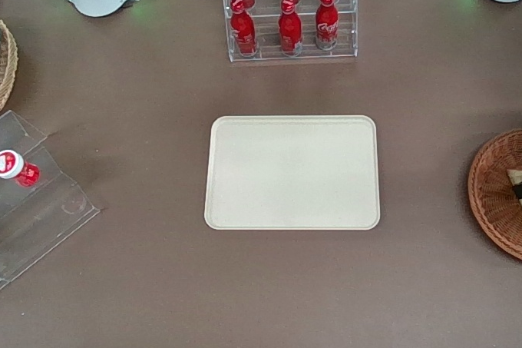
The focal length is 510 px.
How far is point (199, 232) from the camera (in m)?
1.081
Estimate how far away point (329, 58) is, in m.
1.229
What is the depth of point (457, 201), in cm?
108.2
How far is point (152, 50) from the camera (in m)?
1.264
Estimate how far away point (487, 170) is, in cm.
107.6
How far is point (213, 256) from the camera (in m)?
1.060
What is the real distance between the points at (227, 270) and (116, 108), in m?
0.477
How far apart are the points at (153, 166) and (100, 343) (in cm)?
37.7
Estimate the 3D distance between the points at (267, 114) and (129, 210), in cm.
37.1
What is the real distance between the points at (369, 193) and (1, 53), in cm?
95.2
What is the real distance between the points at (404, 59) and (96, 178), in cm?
76.8
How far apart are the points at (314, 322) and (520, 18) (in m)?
0.871
